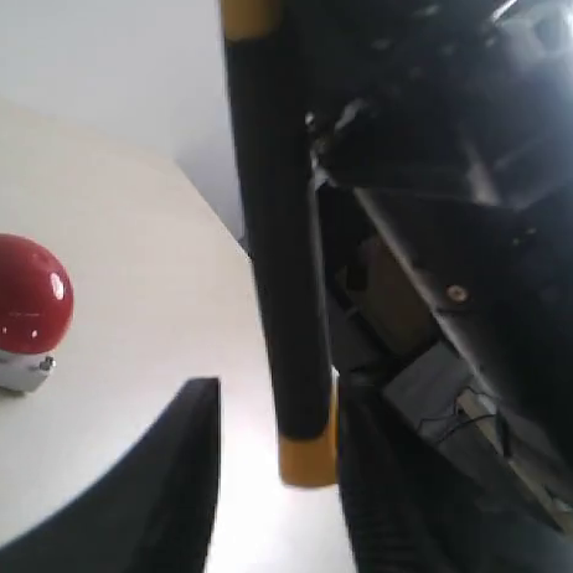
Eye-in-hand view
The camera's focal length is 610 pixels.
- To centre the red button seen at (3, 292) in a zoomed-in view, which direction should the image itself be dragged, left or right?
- right
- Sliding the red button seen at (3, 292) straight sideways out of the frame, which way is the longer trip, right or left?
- right
